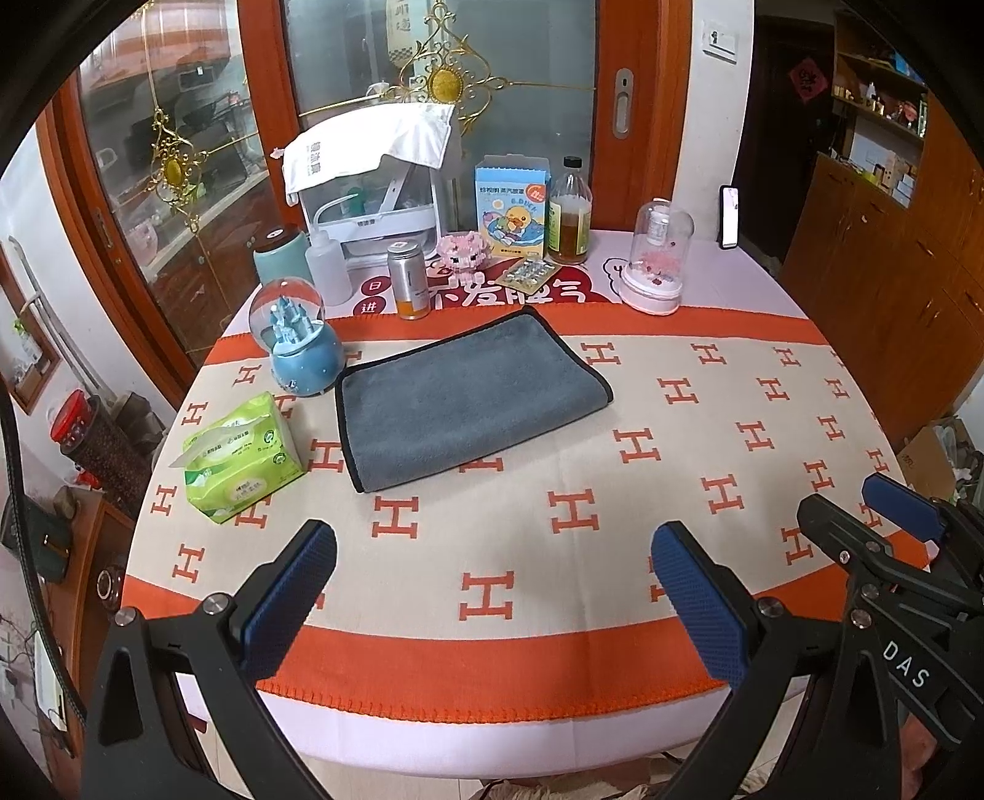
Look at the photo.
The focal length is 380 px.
[request] If someone wrote a minus sign in front of their answer for the length of the blue snow globe minus the length of the grey towel seen at column 422, row 412, did they err?
[reply] no
[request] Set down on a tray, which would leave less free space on it, the grey towel seen at column 422, row 412 or the blue snow globe?
[reply] the grey towel
[request] Reading the photo row by row from the bottom, which of the blue snow globe or the green tissue pack would you reach first?
[reply] the green tissue pack
